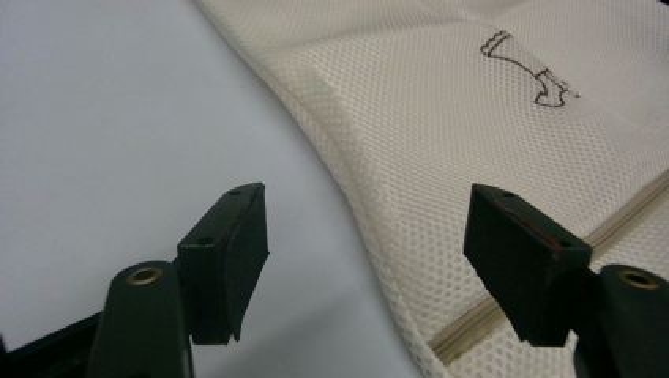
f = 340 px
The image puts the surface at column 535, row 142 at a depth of 23.4 cm.
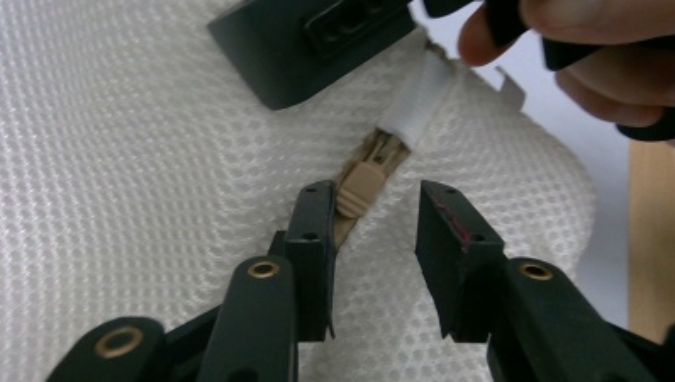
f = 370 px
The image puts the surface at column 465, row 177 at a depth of 12.2 cm.
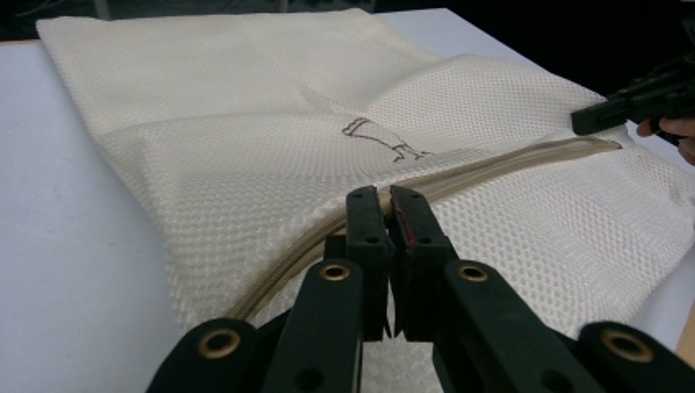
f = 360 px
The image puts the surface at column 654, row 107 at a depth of 27.3 cm.
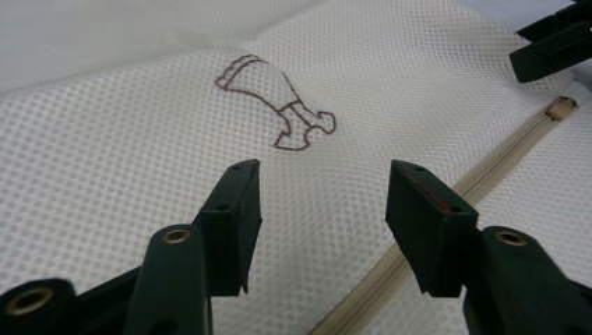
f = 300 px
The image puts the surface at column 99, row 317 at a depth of 6.1 cm.
